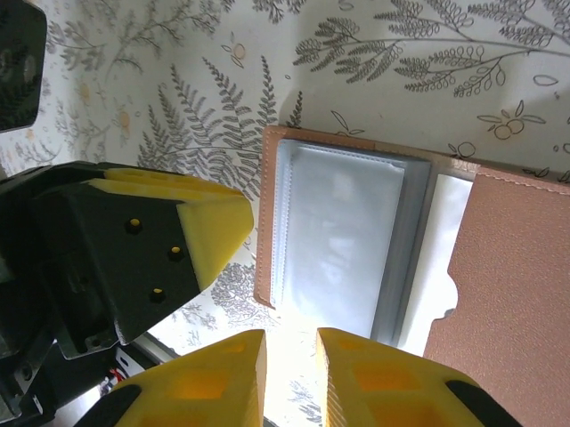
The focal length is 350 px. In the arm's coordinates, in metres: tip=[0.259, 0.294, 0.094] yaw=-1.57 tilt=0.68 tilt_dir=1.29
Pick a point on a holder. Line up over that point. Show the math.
Holder: at (508, 285)
Going straight down, the gripper lands at: (390, 263)
Error right in the picture ~ 0.042 m
Error up in the picture ~ 0.002 m
Picture right, in the arm's axes = (cos(yaw), sin(yaw)) = (cos(-1.57), sin(-1.57)) = (0.001, -1.000)
Picture up, in the arm's axes = (-sin(yaw), cos(yaw)) = (1.000, 0.001)
Move = error right * picture right + error up * picture up = 0.042 * (0.001, -1.000) + 0.002 * (1.000, 0.001) = (0.002, -0.042) m
Target = tip + move = (0.259, 0.294) + (0.002, -0.042) = (0.261, 0.252) m
Length of the move = sqrt(0.002**2 + (-0.042)**2) = 0.042 m
Lined up before moving (within 0.02 m)? 0.042 >= 0.02, so no
